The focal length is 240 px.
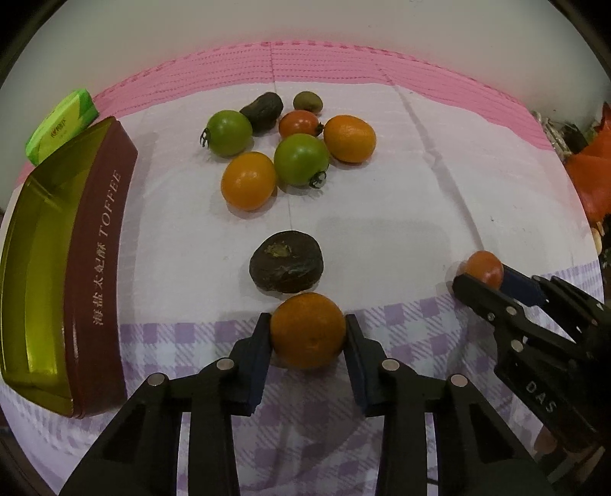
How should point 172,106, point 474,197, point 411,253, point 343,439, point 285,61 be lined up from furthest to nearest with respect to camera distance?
point 285,61 → point 172,106 → point 474,197 → point 411,253 → point 343,439

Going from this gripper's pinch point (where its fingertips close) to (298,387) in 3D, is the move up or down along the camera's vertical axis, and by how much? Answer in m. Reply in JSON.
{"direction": "down", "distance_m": 0.036}

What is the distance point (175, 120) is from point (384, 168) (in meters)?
0.209

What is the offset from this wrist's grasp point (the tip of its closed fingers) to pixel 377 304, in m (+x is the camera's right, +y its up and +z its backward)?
(0.043, 0.007, -0.005)

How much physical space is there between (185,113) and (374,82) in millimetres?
221

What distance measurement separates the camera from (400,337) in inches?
5.05

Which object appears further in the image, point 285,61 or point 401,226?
point 285,61

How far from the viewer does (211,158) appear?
0.165 m

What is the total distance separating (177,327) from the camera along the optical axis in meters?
0.121

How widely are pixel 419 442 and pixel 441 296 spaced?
0.116 metres

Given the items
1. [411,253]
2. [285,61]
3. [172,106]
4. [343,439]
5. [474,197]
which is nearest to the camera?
[343,439]

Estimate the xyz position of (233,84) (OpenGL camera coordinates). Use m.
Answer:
(-0.083, 0.198, -0.205)

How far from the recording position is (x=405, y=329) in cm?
13.0

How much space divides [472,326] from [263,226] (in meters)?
0.162

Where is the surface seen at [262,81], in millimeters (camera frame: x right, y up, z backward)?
(-50, 202, -208)

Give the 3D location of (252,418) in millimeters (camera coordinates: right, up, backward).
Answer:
(-30, -89, -106)

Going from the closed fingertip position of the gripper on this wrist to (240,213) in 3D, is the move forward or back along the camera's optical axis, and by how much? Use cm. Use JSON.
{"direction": "forward", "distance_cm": 1.9}

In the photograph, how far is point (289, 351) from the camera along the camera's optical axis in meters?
0.100

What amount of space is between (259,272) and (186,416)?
0.328 feet

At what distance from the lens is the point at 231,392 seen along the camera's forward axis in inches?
2.65

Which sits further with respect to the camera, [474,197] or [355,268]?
[474,197]

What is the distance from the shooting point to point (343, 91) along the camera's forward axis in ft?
0.679

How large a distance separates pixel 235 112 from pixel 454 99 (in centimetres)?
31.2

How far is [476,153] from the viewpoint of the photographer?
193 millimetres

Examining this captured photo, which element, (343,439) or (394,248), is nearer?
(343,439)

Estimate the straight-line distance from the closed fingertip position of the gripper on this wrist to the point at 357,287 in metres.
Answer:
0.036

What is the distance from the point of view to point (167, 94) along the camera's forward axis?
20.1cm
